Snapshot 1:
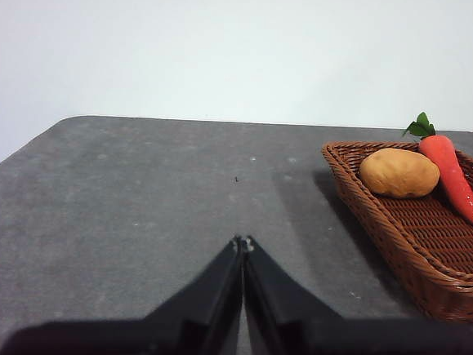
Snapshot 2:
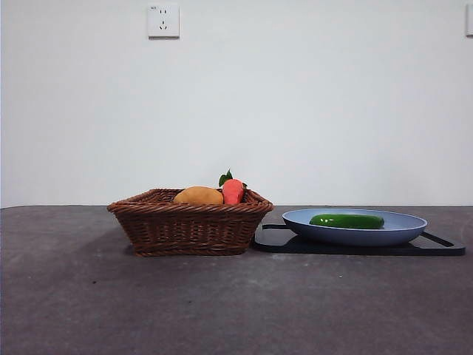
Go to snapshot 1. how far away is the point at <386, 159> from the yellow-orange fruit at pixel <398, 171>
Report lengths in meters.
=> 0.020
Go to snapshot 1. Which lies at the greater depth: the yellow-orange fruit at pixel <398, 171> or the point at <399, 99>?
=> point at <399, 99>
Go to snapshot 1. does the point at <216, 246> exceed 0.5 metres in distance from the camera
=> no
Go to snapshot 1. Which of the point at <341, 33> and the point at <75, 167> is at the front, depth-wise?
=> point at <75, 167>
